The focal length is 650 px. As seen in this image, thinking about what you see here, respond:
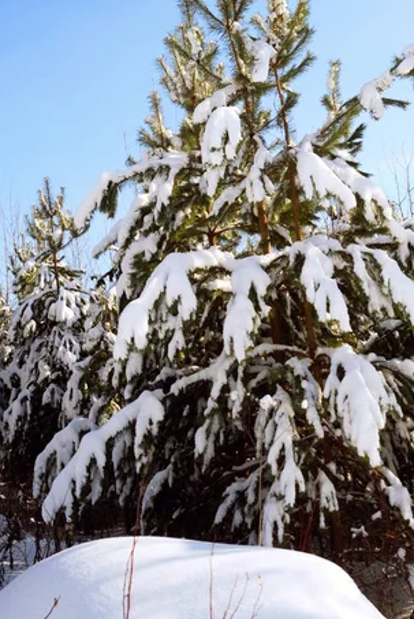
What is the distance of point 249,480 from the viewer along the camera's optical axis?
14.5 feet

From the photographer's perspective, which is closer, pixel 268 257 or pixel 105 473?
pixel 268 257

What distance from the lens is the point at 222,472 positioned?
512cm

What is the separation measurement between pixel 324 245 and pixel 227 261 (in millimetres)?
629

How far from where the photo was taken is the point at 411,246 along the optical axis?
406cm

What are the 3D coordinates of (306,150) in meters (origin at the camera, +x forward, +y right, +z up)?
(3.97, 0.60, 0.96)

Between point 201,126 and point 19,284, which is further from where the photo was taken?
point 19,284

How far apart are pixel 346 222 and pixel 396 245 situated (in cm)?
51

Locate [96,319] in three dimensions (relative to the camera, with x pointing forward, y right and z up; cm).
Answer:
(631, -107, -9)

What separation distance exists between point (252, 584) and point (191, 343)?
2.31m

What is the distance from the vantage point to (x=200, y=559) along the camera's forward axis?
110 inches

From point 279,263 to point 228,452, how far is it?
178cm

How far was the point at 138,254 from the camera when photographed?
4620 millimetres

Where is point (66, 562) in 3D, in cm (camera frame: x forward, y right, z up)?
(286, -62, -111)

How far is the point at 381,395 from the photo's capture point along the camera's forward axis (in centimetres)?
357

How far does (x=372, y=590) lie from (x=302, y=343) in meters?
1.76

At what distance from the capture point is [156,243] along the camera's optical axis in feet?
15.0

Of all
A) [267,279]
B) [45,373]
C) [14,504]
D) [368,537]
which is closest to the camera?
[267,279]

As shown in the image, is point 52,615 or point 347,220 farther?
point 347,220

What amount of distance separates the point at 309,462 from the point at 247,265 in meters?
1.30

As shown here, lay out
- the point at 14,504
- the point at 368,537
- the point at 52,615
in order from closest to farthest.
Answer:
the point at 52,615 < the point at 368,537 < the point at 14,504

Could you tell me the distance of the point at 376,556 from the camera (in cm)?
414

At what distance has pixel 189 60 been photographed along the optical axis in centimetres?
516
